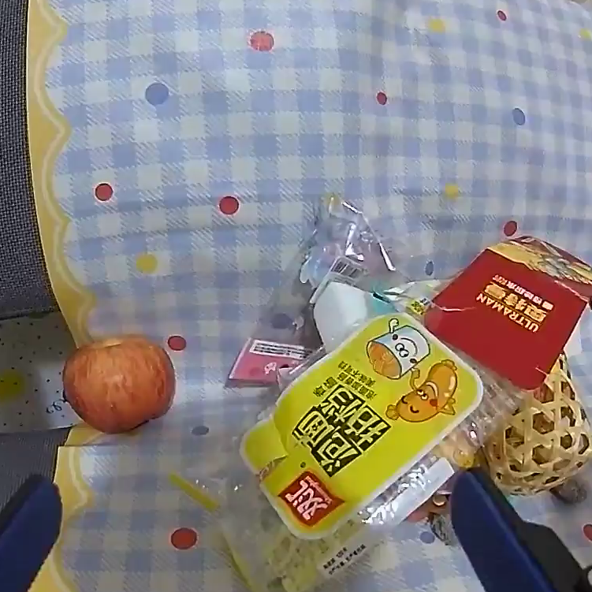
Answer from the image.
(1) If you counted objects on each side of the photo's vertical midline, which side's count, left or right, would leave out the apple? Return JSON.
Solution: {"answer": "right"}
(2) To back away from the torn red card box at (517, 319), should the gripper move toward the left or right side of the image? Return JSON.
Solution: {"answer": "left"}
